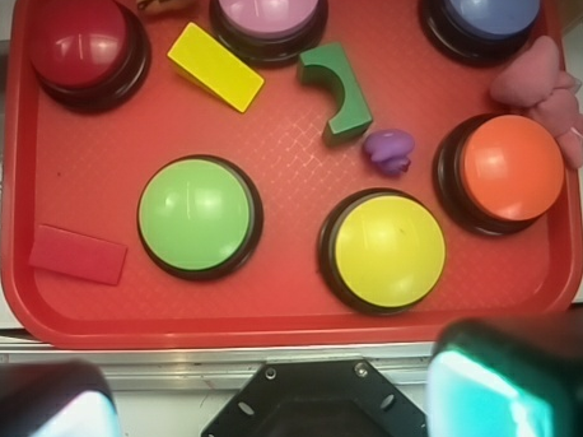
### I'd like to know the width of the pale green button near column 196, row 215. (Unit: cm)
Somewhere near 7.9 centimeters.

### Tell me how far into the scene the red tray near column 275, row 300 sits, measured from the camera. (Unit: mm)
I'd say 290 millimeters.

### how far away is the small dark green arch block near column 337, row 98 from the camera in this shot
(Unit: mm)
289 millimeters.

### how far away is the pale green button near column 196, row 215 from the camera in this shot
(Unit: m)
About 0.260 meters from the camera.

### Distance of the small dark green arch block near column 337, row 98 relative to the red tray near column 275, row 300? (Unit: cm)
About 14.6 centimeters apart.

